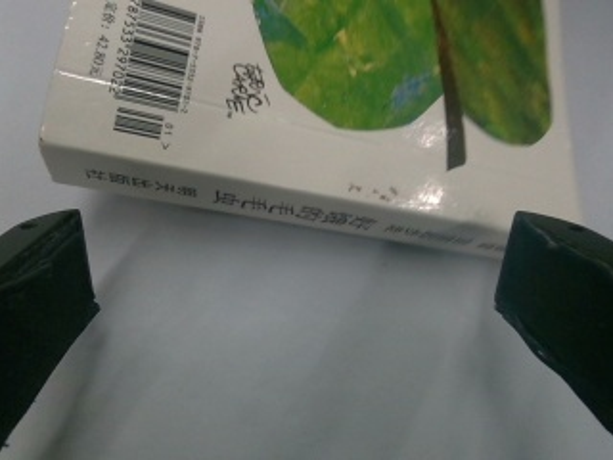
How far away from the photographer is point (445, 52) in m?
0.096

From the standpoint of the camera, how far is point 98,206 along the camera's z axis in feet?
0.358

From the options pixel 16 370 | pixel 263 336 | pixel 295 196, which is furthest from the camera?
pixel 263 336

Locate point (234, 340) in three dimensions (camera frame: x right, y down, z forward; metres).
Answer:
(-0.018, 0.027, 0.102)

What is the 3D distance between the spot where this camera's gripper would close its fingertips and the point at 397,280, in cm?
2.8

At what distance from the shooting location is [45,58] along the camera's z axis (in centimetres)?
12.5

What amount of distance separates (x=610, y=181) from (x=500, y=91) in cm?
7.3

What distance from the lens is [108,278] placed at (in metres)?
0.102

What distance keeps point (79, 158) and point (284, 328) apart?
0.203ft

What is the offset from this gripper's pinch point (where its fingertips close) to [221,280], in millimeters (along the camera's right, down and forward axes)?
(-22, 11, -5)

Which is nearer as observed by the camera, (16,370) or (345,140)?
(16,370)

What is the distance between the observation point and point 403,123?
0.292ft

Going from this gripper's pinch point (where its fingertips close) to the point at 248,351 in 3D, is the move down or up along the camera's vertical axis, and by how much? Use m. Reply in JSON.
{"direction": "down", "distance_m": 0.028}

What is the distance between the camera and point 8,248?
62 millimetres

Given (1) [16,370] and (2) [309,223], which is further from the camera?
(2) [309,223]

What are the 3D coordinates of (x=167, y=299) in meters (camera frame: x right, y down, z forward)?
(-0.035, 0.018, 0.103)

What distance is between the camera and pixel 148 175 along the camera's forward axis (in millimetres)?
77

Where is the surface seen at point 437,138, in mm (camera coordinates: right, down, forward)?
(27, -19, 90)

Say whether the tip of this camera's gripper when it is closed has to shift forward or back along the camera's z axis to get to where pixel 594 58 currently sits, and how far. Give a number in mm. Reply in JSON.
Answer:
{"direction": "forward", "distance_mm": 54}

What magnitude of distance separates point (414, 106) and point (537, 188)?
0.032 metres

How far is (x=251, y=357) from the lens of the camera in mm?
101

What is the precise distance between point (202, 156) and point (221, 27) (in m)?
0.028

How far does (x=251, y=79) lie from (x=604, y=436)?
0.120m

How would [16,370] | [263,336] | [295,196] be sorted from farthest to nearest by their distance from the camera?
[263,336] → [295,196] → [16,370]

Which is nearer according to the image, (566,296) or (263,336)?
(566,296)

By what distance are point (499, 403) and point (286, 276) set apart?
0.062 metres

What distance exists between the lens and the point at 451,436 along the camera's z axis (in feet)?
0.337
